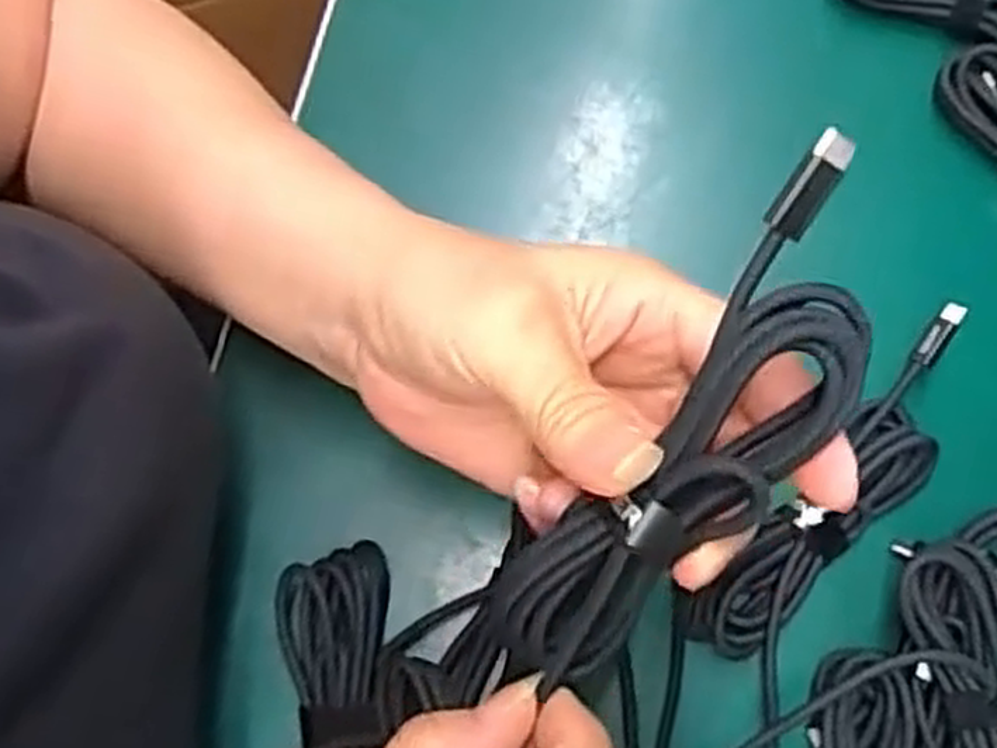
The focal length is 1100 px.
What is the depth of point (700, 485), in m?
0.241
